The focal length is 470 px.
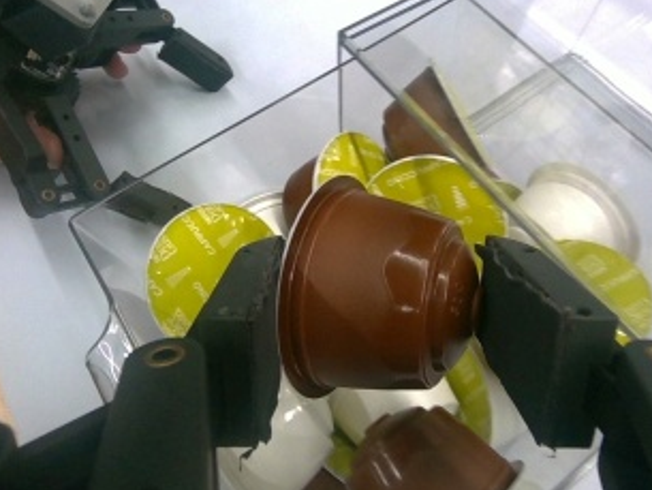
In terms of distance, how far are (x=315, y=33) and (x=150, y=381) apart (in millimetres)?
308

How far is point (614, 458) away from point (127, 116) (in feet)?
1.00

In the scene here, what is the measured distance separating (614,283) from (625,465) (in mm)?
93

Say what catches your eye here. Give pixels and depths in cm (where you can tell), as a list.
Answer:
- clear box (640, 150)
- brown capsule (377, 287): 8.6 cm

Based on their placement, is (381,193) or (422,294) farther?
(381,193)

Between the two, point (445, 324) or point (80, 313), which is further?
point (80, 313)

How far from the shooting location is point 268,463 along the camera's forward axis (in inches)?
5.15

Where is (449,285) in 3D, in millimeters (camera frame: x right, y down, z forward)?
(23, 8, 87)

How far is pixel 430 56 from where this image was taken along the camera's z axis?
0.602 feet

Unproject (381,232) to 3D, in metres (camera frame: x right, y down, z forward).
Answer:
(0.011, -0.003, 0.091)

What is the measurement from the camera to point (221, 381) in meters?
0.07

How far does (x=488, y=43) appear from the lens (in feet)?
0.63

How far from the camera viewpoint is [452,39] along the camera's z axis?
18.4cm

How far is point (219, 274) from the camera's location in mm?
157

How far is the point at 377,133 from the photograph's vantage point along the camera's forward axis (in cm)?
18.9

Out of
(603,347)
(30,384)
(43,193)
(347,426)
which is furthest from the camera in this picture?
(30,384)

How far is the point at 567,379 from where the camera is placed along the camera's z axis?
70 millimetres

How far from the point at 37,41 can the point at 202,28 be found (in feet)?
0.49
